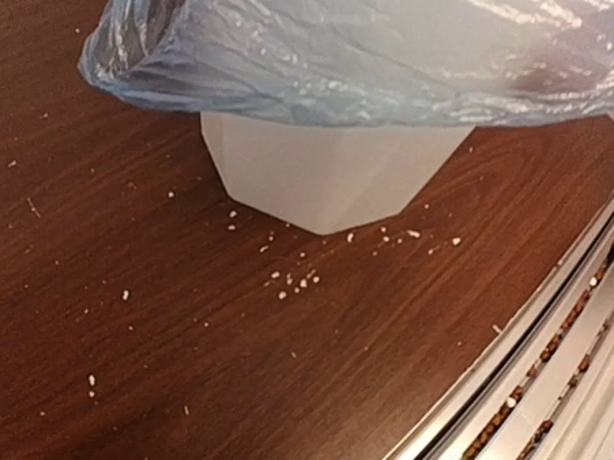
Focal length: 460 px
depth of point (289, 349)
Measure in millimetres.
241
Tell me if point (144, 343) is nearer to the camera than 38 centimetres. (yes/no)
Yes.
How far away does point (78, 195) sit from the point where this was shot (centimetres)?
26.5
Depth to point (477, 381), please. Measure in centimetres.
25.3
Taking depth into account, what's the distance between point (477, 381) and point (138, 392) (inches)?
7.6
